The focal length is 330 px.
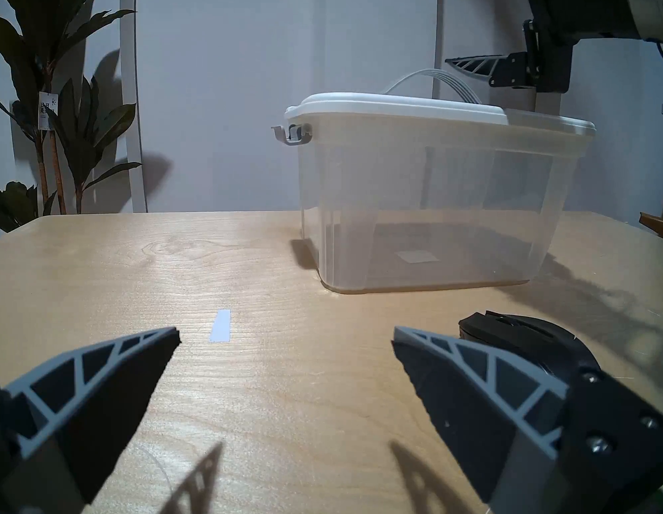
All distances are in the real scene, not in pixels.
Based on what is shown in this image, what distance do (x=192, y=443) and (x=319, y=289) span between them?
0.18 m

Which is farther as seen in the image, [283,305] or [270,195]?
[270,195]

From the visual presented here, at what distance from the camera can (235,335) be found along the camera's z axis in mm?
233

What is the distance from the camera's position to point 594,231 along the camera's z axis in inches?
22.43

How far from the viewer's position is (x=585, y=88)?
1.63 m

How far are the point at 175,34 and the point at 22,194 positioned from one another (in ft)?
2.98

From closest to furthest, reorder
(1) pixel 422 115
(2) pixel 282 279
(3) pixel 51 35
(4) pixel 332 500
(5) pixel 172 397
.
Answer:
(4) pixel 332 500
(5) pixel 172 397
(1) pixel 422 115
(2) pixel 282 279
(3) pixel 51 35

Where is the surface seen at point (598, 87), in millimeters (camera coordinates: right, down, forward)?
(1594, -970, 1659)

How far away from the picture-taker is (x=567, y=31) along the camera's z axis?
0.18 m

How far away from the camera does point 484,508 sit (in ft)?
0.42

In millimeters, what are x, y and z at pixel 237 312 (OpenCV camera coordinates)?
(-76, 47, 261)

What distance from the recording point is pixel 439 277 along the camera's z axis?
12.73 inches

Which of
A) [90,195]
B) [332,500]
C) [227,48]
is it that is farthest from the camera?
[227,48]

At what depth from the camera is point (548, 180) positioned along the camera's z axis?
0.973 feet

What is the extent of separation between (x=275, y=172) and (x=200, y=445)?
4.851 feet

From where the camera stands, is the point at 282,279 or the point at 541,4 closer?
the point at 541,4

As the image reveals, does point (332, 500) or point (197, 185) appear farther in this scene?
point (197, 185)

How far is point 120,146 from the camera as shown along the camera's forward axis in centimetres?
115.7

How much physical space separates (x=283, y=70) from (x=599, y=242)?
1.35 m

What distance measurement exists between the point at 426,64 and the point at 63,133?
4.861ft

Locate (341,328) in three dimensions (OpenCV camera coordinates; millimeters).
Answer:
(9, 55, 253)

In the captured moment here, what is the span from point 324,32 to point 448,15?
0.75 meters

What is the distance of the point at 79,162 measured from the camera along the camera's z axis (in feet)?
3.25
